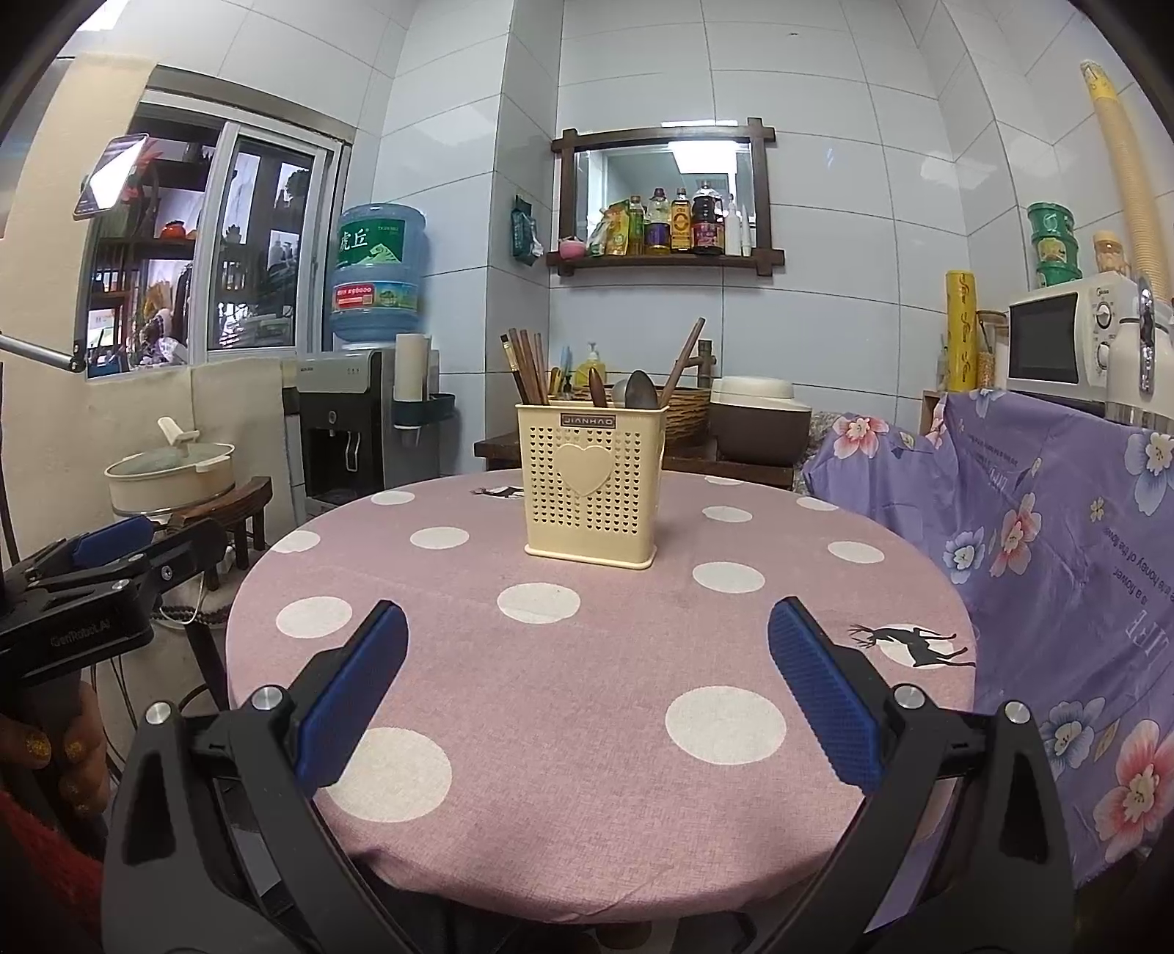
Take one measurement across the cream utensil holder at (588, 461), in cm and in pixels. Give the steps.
True size ≈ 13.4 cm
Edges: (523, 478), (659, 490)
Apparent size = √((659 − 523)² + (490 − 478)²) = 137 px
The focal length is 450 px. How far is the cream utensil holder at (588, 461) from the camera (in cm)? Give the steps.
Depth = focal length × true size ÷ apparent size = 450 × 13.4 ÷ 137 = 44.0 cm
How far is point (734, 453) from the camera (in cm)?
95.3
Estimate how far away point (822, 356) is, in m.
1.24
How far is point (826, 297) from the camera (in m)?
1.20
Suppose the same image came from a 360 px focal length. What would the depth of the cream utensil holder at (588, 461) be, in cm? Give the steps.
Depth = focal length × true size ÷ apparent size = 360 × 13.4 ÷ 137 = 35.2 cm
